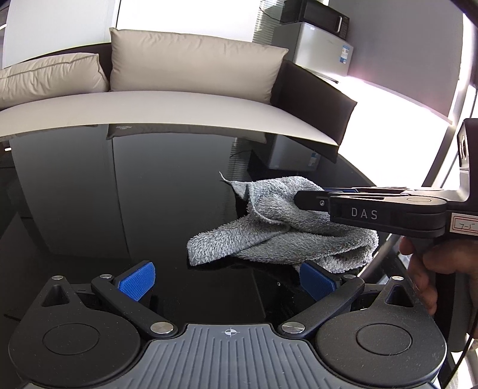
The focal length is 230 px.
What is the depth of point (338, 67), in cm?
127.3
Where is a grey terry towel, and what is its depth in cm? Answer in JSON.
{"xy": [278, 227], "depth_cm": 20.9}
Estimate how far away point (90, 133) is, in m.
0.390
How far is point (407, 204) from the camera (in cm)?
10.4
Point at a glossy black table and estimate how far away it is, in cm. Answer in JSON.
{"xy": [119, 194], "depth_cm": 24.8}
